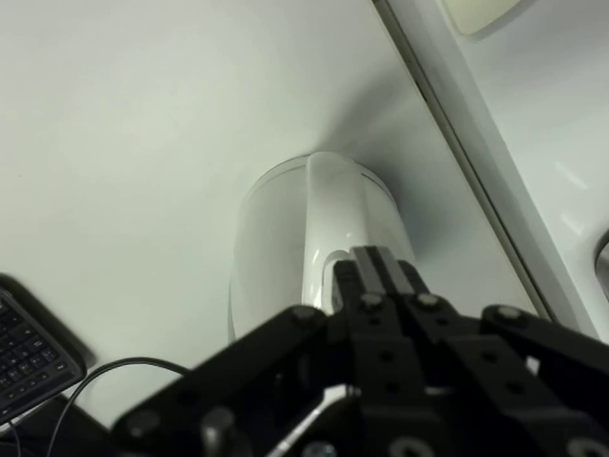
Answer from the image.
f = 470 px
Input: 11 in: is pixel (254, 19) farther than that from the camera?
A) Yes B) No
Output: A
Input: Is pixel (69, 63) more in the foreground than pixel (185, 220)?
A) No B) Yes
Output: B
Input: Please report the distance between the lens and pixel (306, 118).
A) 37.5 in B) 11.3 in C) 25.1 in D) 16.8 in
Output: D
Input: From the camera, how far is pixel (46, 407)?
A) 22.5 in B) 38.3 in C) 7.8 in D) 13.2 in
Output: A
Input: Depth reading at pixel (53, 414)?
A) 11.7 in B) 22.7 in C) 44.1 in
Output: B
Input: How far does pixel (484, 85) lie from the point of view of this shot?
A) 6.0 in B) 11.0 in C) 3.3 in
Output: B
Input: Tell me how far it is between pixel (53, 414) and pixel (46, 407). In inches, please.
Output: 0.5 in
